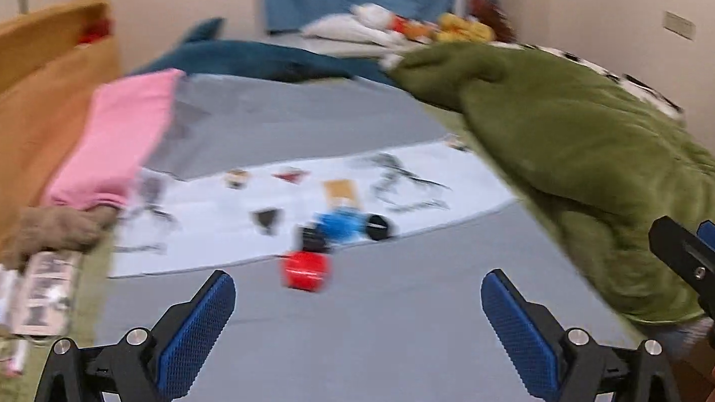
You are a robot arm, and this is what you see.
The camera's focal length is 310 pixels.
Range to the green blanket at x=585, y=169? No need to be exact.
~50 cm

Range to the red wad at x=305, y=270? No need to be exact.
~48 cm

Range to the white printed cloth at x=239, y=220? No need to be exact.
~59 cm

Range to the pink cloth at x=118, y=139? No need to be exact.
~70 cm

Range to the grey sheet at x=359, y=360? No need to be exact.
~38 cm

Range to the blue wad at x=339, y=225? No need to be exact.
~58 cm

